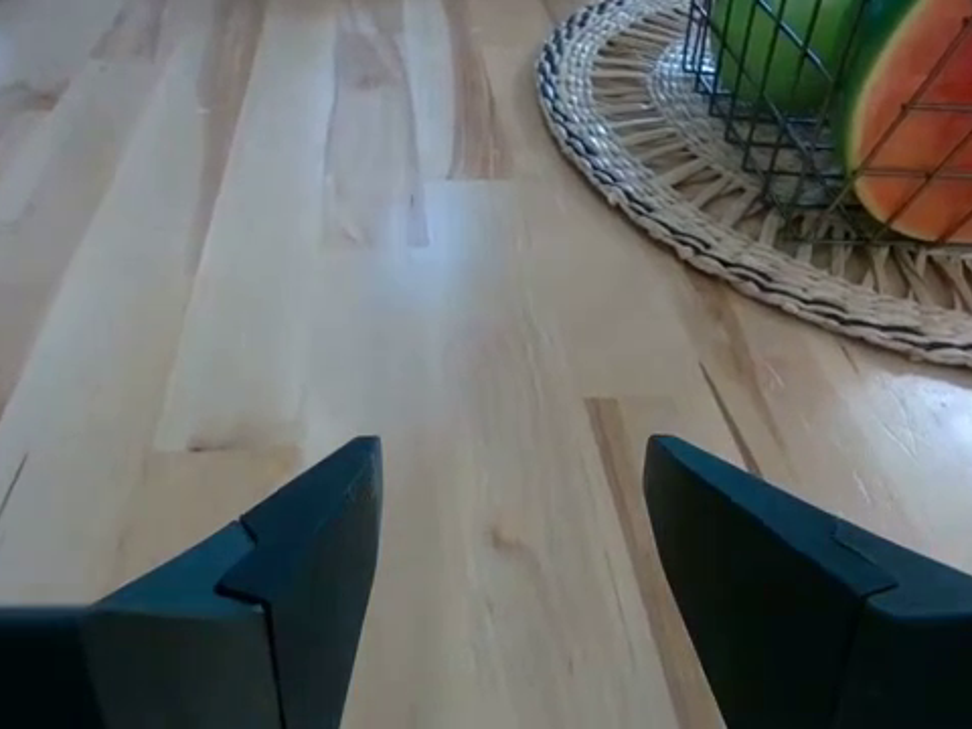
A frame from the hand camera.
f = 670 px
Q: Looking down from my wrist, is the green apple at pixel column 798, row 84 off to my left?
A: nope
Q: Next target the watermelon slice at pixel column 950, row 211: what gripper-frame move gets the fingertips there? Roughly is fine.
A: 7 inches right, 1 inch up and 6 inches forward
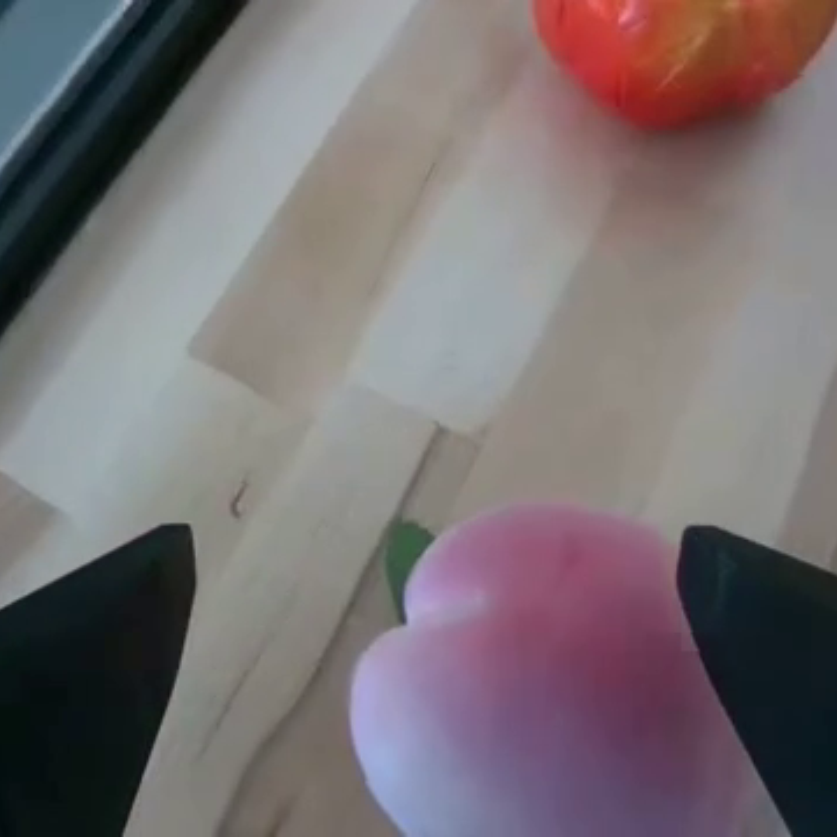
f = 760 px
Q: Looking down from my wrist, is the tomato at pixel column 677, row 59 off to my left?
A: nope
